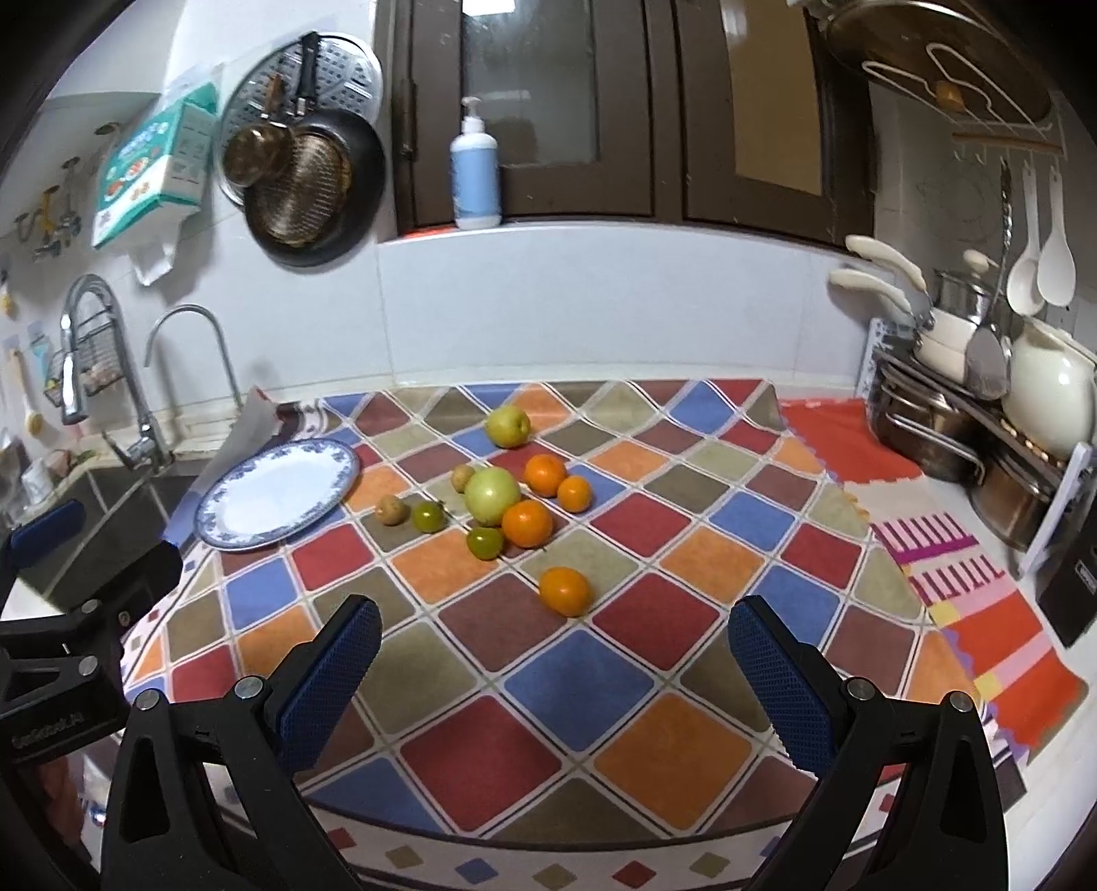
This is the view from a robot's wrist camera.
foreground pick, the large green apple at pixel (x=508, y=425) vs the orange fruit at pixel (x=565, y=592) ... The orange fruit
estimated width of the large green apple at pixel (x=508, y=425) ... 49mm
the orange fruit at pixel (x=565, y=592) span across ... 38mm
